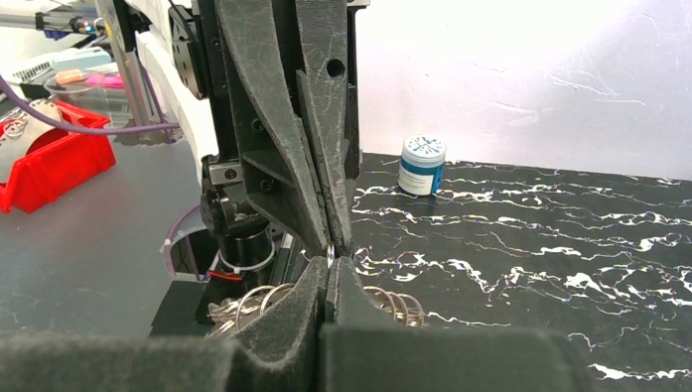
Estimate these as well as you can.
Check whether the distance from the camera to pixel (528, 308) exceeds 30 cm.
Yes
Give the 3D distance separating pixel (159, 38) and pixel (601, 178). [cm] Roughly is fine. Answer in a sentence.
The segment joining pixel (159, 38) and pixel (601, 178) has a length of 68 cm.
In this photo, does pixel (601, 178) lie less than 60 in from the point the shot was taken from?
Yes
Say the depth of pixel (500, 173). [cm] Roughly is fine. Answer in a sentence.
The distance between the lens and pixel (500, 173) is 70 cm.
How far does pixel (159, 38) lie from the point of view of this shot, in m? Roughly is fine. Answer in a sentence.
Pixel (159, 38) lies at roughly 0.48 m from the camera.
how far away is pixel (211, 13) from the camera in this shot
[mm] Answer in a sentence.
The camera is separated from pixel (211, 13) by 182 mm.
